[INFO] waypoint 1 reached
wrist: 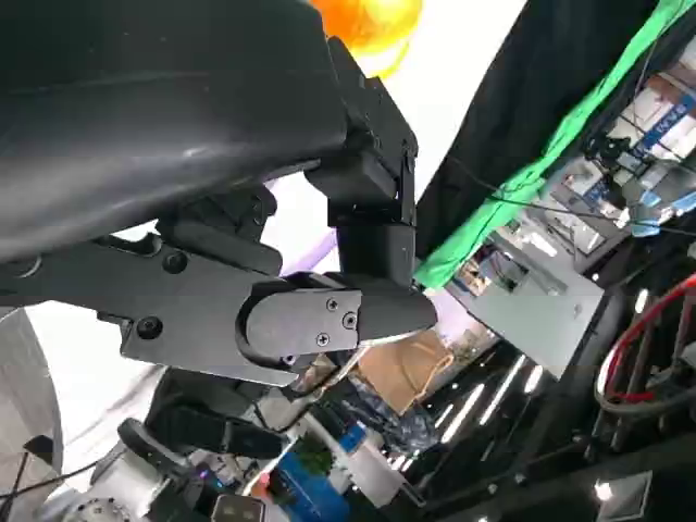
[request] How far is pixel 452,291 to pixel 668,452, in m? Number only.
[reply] 3.40
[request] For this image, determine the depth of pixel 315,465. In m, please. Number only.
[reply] 4.72
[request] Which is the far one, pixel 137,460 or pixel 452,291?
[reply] pixel 452,291
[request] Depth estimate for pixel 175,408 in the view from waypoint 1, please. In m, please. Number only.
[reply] 0.36
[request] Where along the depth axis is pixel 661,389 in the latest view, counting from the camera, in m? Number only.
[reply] 3.00
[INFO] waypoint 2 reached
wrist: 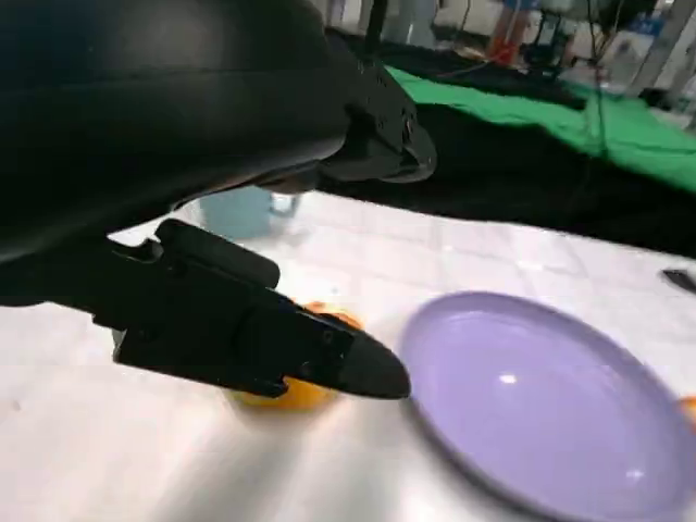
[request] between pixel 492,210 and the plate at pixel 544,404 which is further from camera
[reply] pixel 492,210
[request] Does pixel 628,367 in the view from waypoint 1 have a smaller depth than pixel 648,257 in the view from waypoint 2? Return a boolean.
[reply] False
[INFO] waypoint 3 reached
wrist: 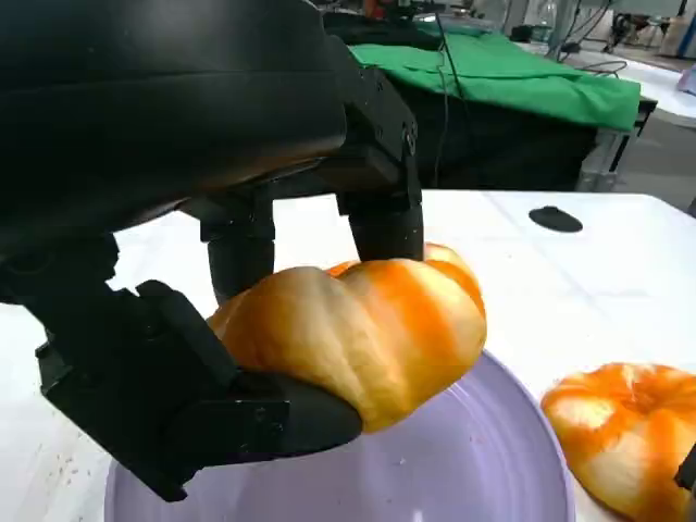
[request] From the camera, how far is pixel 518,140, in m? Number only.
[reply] 0.71
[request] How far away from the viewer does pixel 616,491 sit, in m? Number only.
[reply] 0.19
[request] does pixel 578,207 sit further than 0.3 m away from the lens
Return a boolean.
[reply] True
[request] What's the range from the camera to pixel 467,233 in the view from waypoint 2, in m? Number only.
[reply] 0.54
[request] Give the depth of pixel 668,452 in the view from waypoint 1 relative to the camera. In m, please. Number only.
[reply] 2.46
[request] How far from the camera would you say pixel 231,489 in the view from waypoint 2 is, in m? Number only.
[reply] 0.22
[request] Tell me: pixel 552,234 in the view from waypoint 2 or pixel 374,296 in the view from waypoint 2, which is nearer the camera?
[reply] pixel 374,296 in the view from waypoint 2
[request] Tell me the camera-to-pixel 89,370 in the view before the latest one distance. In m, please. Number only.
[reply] 0.26
